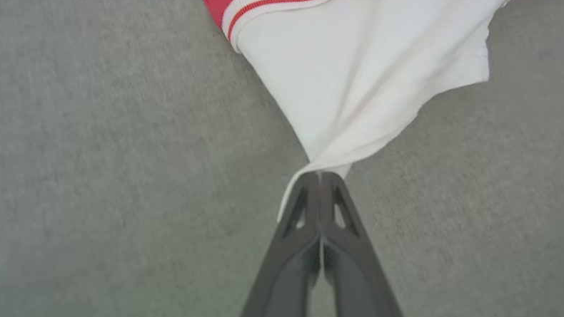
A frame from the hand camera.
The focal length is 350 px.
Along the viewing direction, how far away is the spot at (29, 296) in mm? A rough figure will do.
174
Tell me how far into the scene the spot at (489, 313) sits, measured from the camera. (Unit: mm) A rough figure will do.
163
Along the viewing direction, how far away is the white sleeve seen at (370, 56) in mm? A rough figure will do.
155
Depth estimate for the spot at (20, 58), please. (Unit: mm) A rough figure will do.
196
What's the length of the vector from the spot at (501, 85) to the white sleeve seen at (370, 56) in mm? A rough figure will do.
78
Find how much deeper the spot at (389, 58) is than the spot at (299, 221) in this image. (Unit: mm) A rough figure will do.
70
